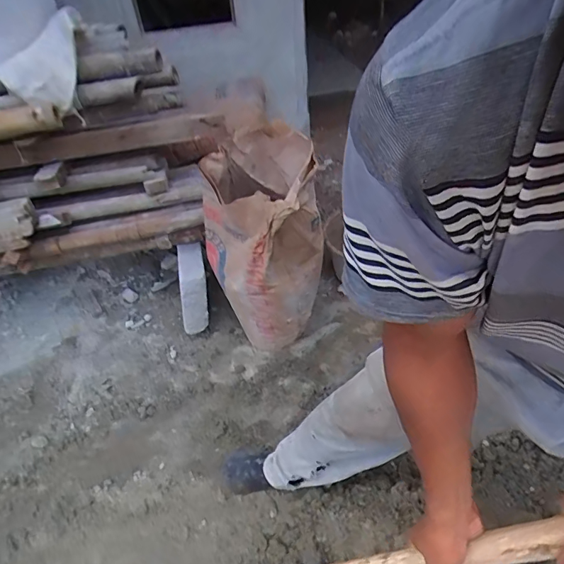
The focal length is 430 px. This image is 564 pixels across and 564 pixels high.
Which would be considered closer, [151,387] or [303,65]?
[151,387]

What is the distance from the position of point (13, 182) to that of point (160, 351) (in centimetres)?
59.1

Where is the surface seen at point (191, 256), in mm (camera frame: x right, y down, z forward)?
(-270, -75, 1298)

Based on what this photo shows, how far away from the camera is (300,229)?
0.998m

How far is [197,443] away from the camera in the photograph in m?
1.106

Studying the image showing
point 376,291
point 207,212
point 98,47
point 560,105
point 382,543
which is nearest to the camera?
point 560,105

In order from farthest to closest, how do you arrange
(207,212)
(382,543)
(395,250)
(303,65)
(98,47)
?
(303,65) > (207,212) > (98,47) > (382,543) > (395,250)

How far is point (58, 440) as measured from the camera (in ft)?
3.631

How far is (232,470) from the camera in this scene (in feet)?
3.349

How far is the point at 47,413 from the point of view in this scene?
1142mm

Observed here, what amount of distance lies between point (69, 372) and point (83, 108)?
0.689 meters

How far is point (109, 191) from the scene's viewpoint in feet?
4.000

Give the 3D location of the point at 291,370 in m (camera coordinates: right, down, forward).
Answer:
(0.026, 0.244, 1.203)

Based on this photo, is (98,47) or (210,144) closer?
(98,47)

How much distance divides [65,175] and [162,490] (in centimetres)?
82.2

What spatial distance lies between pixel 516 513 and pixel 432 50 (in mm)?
995

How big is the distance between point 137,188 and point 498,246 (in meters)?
1.134

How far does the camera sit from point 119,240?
1.237 m

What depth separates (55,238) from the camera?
3.764 feet

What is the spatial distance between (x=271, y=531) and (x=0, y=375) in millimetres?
865

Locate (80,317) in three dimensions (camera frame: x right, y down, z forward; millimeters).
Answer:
(-626, 111, 1351)

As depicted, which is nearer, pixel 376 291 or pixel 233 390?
pixel 376 291

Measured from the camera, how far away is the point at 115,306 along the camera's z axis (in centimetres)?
139.9
